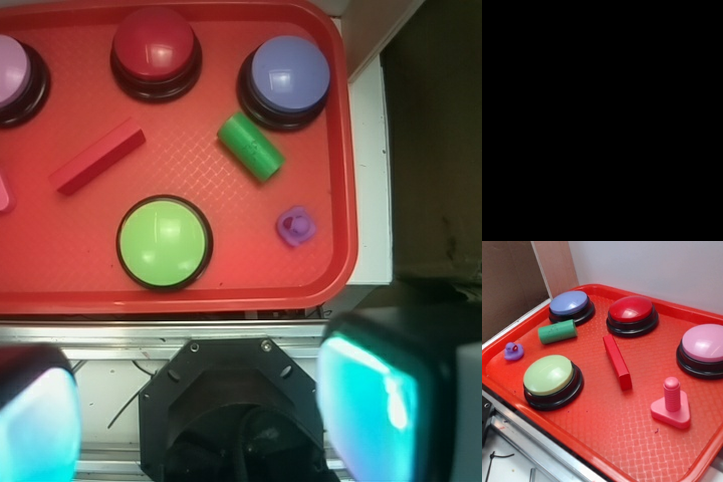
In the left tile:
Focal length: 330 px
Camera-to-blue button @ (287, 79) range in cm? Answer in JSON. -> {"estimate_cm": 28.1}
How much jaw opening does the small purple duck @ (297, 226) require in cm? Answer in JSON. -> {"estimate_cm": 3.0}
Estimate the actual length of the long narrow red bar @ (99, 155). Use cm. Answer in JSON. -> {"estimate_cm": 9.1}
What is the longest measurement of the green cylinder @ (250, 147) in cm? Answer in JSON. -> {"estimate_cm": 6.1}
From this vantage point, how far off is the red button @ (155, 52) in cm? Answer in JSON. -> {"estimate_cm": 28.0}
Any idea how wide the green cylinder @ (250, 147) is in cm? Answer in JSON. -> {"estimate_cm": 3.0}
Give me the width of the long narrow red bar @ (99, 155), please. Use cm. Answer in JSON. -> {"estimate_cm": 2.4}
